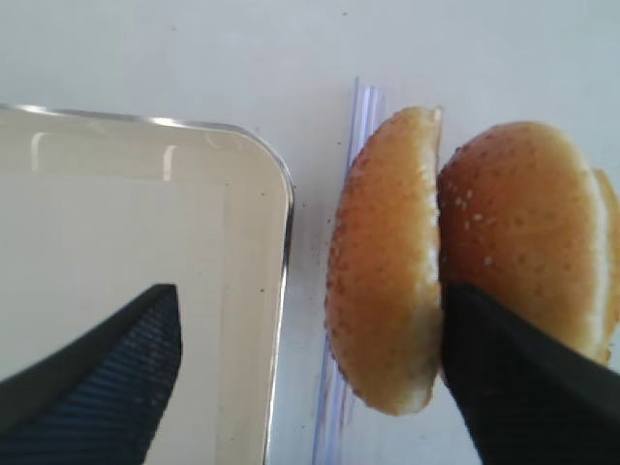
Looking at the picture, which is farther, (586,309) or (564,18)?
(564,18)

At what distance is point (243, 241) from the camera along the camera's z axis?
0.696 feet

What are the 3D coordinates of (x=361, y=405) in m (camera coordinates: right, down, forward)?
(0.023, 0.087, 0.219)

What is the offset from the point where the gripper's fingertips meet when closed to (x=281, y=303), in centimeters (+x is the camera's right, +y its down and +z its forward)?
(-1.4, 1.4, 9.2)

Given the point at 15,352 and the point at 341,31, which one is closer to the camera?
the point at 341,31

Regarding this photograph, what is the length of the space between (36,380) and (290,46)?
0.16 metres

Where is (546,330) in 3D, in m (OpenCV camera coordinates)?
(0.054, 0.026, 0.110)

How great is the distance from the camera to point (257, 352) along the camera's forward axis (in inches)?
8.61

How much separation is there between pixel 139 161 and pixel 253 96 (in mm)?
58

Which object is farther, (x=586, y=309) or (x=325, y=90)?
(x=325, y=90)

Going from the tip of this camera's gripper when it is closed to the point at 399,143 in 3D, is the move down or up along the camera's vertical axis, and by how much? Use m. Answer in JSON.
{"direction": "up", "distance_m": 0.044}

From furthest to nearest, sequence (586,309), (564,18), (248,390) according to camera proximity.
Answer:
(248,390), (564,18), (586,309)

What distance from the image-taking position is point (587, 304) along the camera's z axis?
10.7cm

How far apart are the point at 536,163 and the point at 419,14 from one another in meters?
0.10

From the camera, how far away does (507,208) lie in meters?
0.12

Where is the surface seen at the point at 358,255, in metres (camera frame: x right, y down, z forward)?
(0.011, 0.009, 0.116)

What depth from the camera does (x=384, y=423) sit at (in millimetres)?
219

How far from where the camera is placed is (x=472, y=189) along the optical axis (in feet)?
0.43

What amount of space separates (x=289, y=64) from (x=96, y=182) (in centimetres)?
10.0

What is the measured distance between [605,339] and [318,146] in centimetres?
13.0

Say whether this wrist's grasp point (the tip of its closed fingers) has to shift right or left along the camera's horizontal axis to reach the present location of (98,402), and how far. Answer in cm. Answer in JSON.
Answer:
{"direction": "left", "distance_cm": 3.5}

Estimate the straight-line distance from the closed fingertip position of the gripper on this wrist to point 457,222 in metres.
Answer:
0.05

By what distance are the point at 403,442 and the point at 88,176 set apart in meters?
0.19

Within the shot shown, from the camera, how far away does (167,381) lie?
0.372 ft

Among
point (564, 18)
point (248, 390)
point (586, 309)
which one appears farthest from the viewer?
point (248, 390)

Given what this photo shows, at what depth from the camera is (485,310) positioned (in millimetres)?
101

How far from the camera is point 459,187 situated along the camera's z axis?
136 mm
